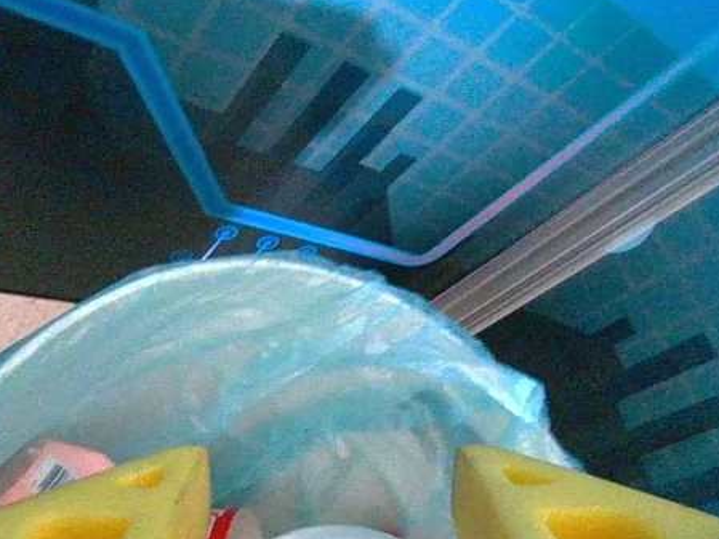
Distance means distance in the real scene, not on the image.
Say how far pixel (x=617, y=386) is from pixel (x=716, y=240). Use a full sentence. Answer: The direct distance between pixel (x=617, y=386) and pixel (x=716, y=240) works out to 13.4 cm.
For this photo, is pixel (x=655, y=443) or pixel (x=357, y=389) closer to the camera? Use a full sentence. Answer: Between pixel (x=655, y=443) and pixel (x=357, y=389), the lens is nearest to pixel (x=357, y=389).
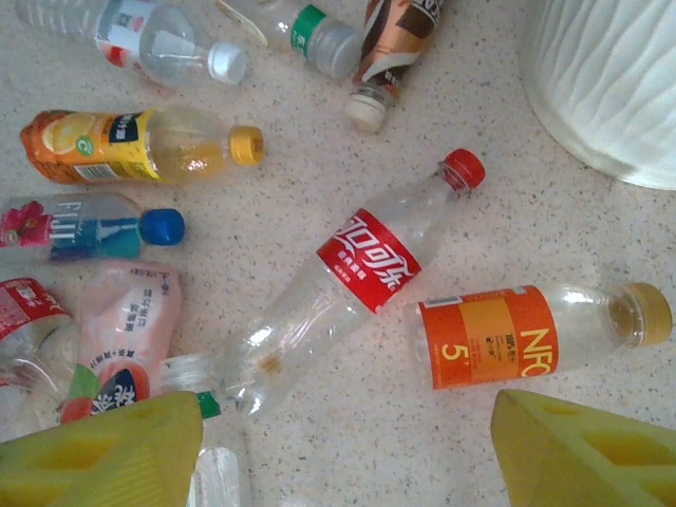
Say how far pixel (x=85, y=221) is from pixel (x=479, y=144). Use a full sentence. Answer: The direct distance between pixel (x=85, y=221) and pixel (x=479, y=144) works out to 31.8 cm.
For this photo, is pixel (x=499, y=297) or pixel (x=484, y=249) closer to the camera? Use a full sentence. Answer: Between pixel (x=499, y=297) and pixel (x=484, y=249), the lens is nearest to pixel (x=499, y=297).
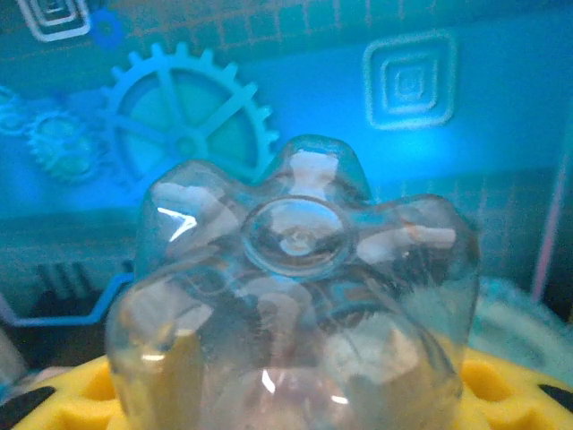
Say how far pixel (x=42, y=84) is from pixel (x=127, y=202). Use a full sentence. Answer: The direct distance between pixel (x=42, y=84) and pixel (x=127, y=202) works out to 21.1 cm.
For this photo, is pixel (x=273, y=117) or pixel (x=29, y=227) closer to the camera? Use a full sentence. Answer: Between pixel (x=273, y=117) and pixel (x=29, y=227), the lens is nearest to pixel (x=273, y=117).
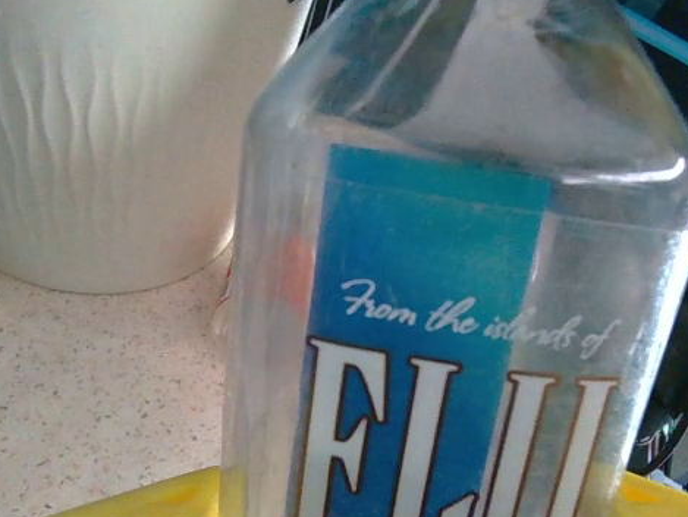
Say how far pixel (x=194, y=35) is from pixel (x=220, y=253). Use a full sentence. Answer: The direct distance between pixel (x=194, y=35) and pixel (x=220, y=253) works out to 24.0 cm.
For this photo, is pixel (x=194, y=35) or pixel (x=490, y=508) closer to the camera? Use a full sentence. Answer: Between pixel (x=194, y=35) and pixel (x=490, y=508), the lens is nearest to pixel (x=490, y=508).
